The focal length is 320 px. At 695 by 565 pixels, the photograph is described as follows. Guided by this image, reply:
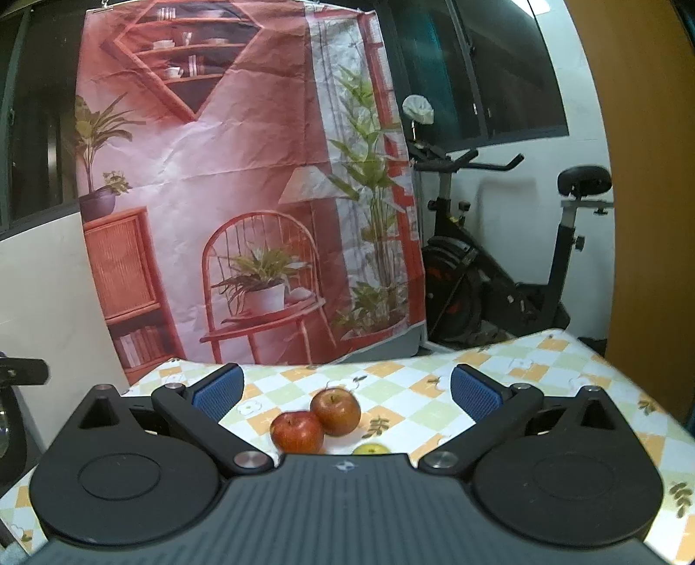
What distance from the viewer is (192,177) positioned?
85.1 cm

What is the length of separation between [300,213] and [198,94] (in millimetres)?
539

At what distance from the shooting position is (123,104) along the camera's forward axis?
68.4cm

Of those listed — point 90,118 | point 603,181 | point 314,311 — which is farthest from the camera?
point 314,311

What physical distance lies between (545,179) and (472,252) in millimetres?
474

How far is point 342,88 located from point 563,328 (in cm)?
125.9

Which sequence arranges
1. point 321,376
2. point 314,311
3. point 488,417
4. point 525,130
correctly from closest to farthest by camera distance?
point 488,417
point 321,376
point 314,311
point 525,130

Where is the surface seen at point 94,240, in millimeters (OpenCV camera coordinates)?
(-709, -132, 704)

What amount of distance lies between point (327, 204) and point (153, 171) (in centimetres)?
60.3

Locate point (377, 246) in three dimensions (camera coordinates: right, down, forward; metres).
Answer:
(0.126, -0.160, 1.268)

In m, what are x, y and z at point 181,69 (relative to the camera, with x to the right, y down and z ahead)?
(-0.522, -0.691, 0.759)

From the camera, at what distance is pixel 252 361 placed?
1033 millimetres

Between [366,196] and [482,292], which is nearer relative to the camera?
[366,196]

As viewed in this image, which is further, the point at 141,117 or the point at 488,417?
the point at 141,117

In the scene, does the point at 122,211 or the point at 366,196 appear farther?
the point at 366,196

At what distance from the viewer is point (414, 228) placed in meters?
1.35

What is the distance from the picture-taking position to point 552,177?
3.643 ft

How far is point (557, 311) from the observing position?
1027mm

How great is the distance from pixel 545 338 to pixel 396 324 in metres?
0.86

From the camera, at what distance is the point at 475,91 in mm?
1378

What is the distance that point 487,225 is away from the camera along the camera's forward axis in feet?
4.85

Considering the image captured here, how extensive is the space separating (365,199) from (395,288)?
38.8 centimetres

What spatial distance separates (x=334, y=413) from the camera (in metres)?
0.37
